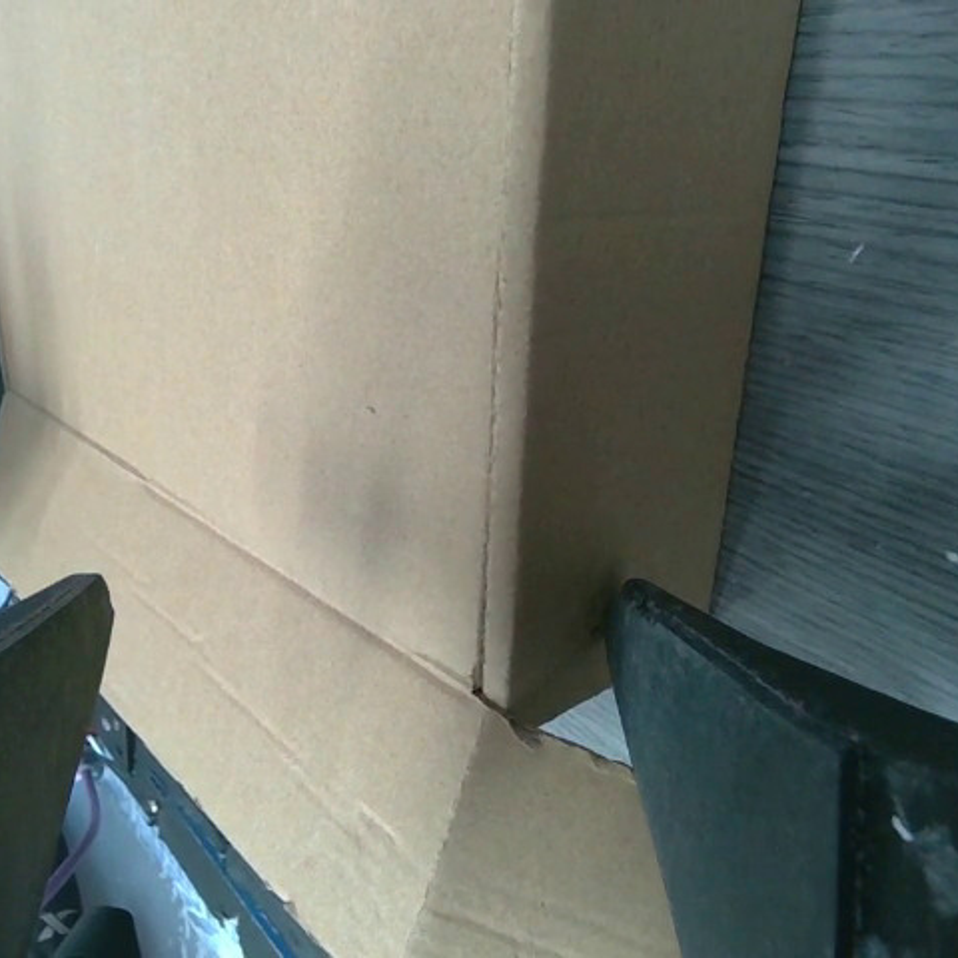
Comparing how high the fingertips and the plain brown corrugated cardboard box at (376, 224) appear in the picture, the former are lower.
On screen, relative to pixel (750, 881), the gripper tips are higher.
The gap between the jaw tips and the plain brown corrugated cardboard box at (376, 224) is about 6.1 cm.
